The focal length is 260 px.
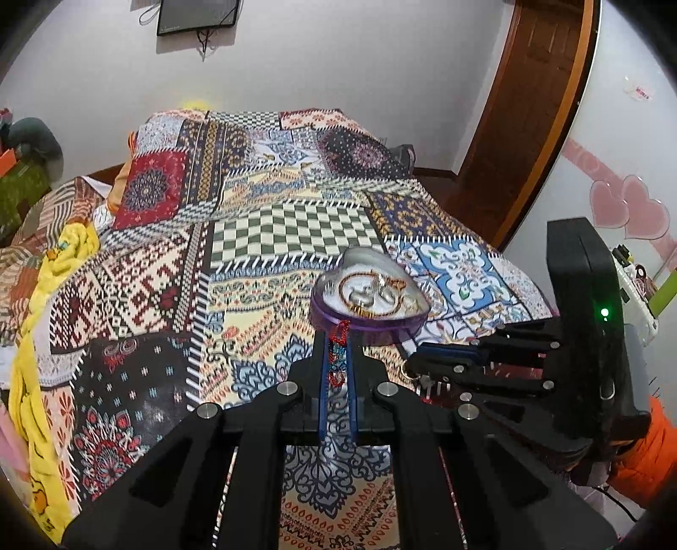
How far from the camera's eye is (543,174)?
0.852 meters

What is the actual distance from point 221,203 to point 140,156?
0.969ft

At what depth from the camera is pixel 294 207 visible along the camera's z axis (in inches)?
12.85

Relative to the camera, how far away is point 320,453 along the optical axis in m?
0.147

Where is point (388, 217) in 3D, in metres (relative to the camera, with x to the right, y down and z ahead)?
(0.071, -0.081, 0.373)

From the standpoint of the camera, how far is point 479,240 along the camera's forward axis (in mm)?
395

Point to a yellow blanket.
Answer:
(41,290)

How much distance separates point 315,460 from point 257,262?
193mm

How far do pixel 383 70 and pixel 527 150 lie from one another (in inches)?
44.62

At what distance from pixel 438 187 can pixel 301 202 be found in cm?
193.0

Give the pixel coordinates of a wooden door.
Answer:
(533, 85)

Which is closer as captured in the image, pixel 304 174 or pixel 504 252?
pixel 304 174

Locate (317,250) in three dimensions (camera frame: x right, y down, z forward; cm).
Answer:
(-2.5, -2.5, 29.0)

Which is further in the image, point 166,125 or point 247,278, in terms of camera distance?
point 166,125

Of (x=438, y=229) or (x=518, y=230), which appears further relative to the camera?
(x=518, y=230)

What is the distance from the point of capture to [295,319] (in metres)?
0.219

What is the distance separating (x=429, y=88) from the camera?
1.415m

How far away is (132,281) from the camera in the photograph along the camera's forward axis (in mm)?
208

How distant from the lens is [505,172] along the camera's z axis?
1564 millimetres
